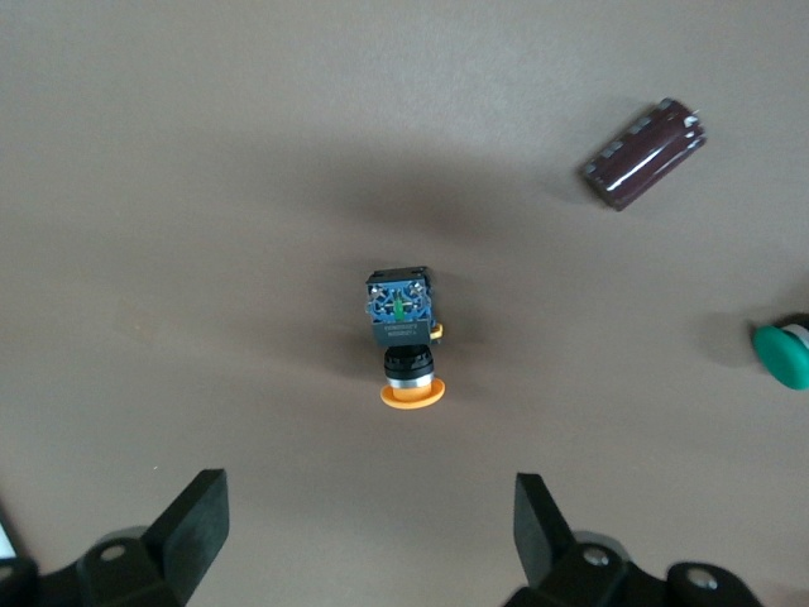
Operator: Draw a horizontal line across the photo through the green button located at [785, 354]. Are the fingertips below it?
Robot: yes
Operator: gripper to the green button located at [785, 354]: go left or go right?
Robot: right
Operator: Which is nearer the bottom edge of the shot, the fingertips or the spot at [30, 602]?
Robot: the spot at [30, 602]
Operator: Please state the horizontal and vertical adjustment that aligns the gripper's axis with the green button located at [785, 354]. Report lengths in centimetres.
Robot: right 21.9; up 2.1
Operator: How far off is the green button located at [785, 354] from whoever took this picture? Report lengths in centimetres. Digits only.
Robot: 26.6
